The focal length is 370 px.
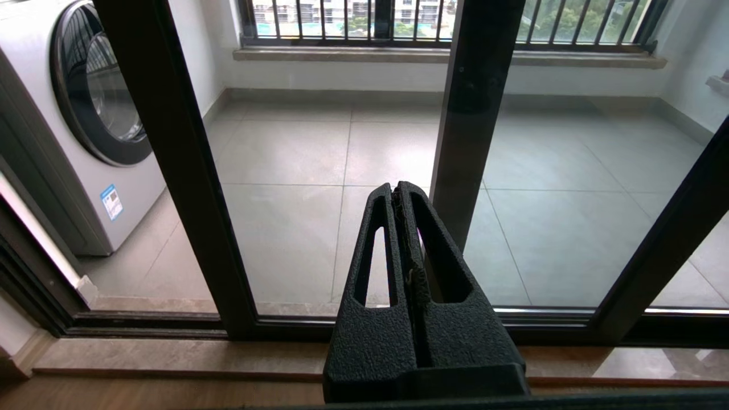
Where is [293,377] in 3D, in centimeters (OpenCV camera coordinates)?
(-18.0, 42.5, 90.0)

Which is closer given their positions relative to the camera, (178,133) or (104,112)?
(178,133)

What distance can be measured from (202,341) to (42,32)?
0.825 m

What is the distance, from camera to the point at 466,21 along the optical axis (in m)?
0.513

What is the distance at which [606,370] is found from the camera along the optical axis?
94.2 centimetres

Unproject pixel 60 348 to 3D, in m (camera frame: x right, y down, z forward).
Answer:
(-0.760, 0.362, 0.907)

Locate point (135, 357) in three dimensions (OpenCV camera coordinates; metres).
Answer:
(-0.570, 0.381, 0.901)

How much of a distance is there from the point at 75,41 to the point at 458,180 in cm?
102.0

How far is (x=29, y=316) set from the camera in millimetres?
877

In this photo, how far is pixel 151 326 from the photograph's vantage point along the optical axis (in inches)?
37.75

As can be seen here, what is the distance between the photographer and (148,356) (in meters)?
0.908

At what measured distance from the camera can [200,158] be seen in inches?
24.42

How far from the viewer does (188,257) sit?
1.179 m

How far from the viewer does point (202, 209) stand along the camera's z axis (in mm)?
687

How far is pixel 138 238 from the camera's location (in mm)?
1226

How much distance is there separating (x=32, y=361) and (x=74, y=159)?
0.499 metres

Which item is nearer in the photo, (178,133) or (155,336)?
(178,133)

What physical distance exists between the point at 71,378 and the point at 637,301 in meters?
1.386

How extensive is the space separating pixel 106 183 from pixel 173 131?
2.193 feet

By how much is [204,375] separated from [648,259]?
1.062 metres

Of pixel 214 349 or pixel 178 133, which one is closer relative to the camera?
pixel 178 133
